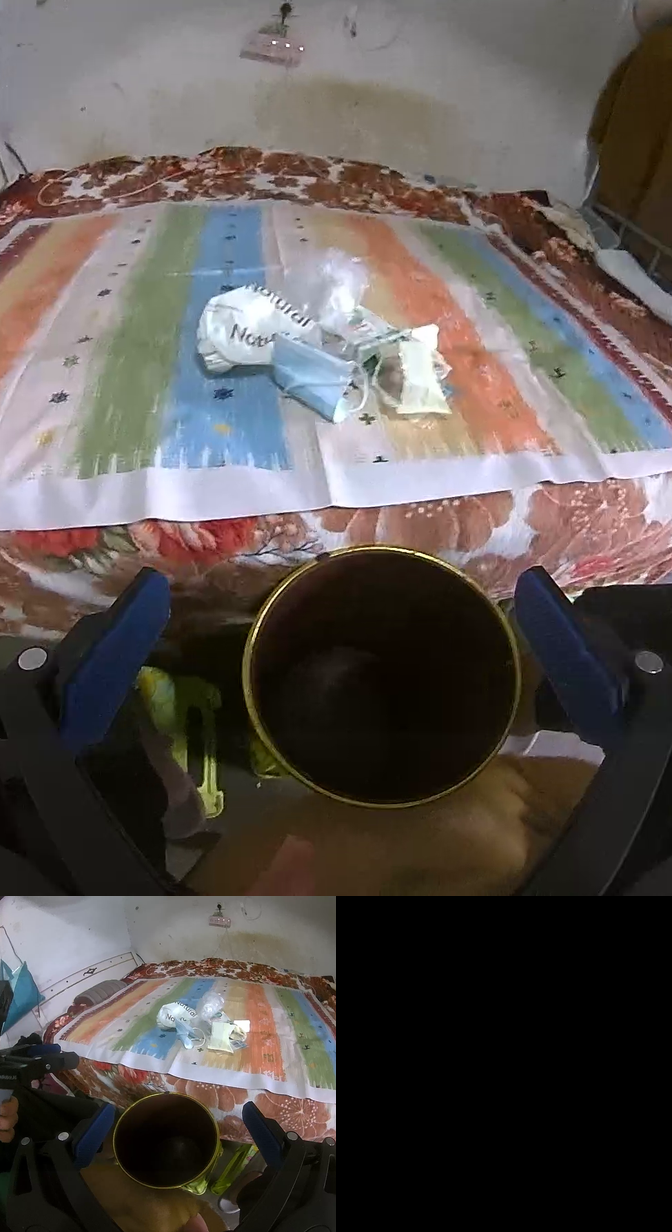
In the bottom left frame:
What depth would a depth sensor at the camera report for the pale packet near (221, 1041), in centimeters? Reply in plain English.

The pale packet near (221, 1041) sits about 37.7 cm away.

What depth would a depth sensor at the camera report for the blue face mask near (186, 1033), in centimeters? Reply in plain English.

The blue face mask near (186, 1033) sits about 41.1 cm away.

What depth would a depth sensor at the camera report for pixel (155, 1027), in centimeters? Reply in plain English.

Pixel (155, 1027) sits about 55.6 cm away.

What depth would a depth sensor at the camera report for the floral bedspread near (231, 1100), in centimeters? Reply in plain English.

The floral bedspread near (231, 1100) sits about 33.2 cm away.

What depth would a depth sensor at the camera report for pixel (129, 1075), in centimeters? Reply in plain English.

Pixel (129, 1075) sits about 45.7 cm away.

